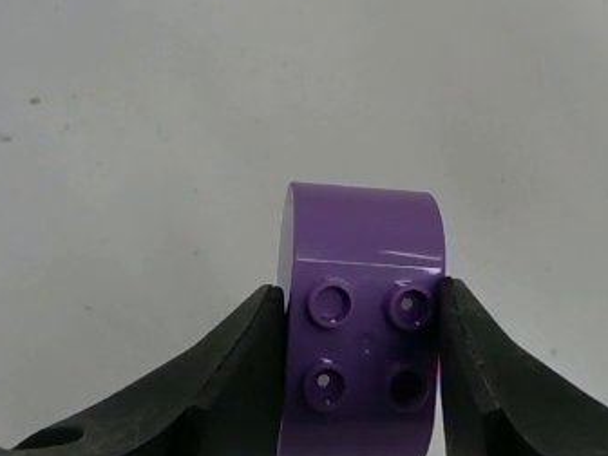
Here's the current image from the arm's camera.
Let me know the depth of the surface at (223, 393). I need it in cm.

9.3 cm.

For this image, is the surface at (484, 317) less than 23 cm away from the camera? Write 1 for yes and 0 for no.

1

At what distance from the camera does the surface at (435, 120) appear, in cm?

41.2 cm.

Please report the distance between the lens and the surface at (581, 272). I need it in cm.

39.0 cm.

